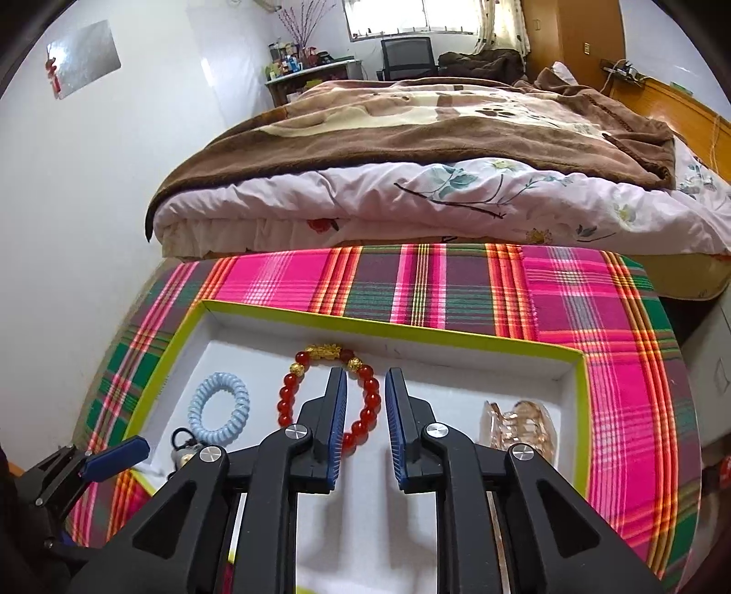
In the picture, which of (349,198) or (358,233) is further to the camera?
(358,233)

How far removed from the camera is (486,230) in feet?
1.42

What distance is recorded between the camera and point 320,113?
70.0 cm

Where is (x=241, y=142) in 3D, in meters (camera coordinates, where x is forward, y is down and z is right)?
(0.632, -0.455, -0.338)

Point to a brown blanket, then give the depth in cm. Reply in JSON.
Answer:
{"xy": [434, 137], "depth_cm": 54.5}

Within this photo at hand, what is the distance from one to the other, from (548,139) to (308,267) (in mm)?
739

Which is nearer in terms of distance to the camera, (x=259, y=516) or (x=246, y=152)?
(x=259, y=516)

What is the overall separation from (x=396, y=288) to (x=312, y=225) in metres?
0.38

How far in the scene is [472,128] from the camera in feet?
1.88

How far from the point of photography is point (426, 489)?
67 millimetres

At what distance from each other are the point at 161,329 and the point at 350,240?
37.6cm

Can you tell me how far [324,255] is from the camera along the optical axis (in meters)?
0.26

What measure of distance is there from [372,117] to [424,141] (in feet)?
1.03

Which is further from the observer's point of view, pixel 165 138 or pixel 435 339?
pixel 165 138

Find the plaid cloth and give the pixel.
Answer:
[617,366]

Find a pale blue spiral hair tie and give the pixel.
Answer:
(219, 409)

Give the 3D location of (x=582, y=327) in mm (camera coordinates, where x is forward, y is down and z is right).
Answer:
(162, 16, 163)

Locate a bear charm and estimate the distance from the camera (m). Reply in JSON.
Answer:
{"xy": [185, 446], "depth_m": 0.141}

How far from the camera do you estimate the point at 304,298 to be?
23.1cm

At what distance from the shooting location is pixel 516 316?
0.18m

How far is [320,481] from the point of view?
65 millimetres
